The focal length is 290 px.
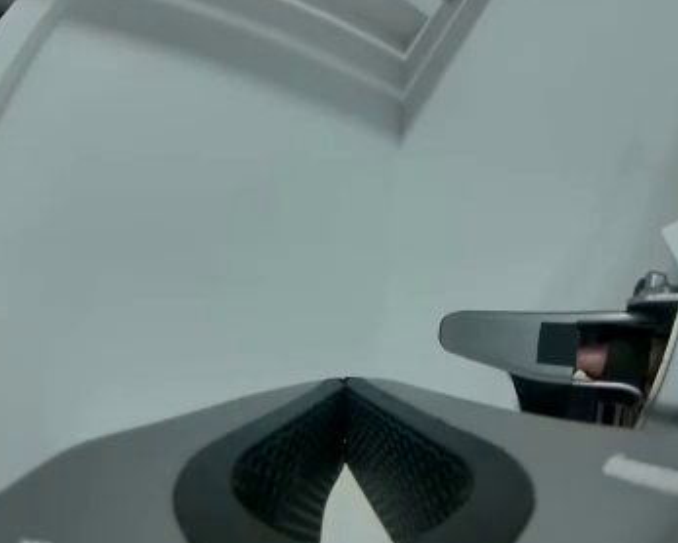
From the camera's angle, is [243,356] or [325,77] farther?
[325,77]

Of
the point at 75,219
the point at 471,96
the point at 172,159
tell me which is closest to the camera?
the point at 75,219

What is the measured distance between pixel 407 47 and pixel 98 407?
1.238 meters

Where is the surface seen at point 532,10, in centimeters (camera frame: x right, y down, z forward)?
(43.2, -57.4, 43.3)

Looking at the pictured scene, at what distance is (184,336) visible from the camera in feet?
1.609

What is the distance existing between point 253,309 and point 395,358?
1.112 ft

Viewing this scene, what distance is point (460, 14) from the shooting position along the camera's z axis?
61.1 cm

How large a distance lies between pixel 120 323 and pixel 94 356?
73 mm

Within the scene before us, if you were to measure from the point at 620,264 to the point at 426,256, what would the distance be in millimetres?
380

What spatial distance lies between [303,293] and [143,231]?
32.5cm

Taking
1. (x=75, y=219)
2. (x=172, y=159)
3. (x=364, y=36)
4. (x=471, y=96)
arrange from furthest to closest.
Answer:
1. (x=364, y=36)
2. (x=471, y=96)
3. (x=172, y=159)
4. (x=75, y=219)

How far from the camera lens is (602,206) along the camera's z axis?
0.344 meters

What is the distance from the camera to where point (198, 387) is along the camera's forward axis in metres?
0.494

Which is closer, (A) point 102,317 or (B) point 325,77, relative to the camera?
(A) point 102,317

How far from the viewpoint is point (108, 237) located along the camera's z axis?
1.441ft

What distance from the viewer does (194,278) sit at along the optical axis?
507 mm

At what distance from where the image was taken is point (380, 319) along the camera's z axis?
0.683 m

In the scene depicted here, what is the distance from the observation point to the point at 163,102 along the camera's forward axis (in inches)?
19.08

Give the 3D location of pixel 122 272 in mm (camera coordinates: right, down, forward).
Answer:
(-373, 9, 448)

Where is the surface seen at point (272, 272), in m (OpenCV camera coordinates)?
(-0.131, 0.003, 0.574)

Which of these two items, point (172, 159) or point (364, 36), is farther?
point (364, 36)

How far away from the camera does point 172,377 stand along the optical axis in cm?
47.5

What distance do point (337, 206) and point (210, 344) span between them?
39.0cm
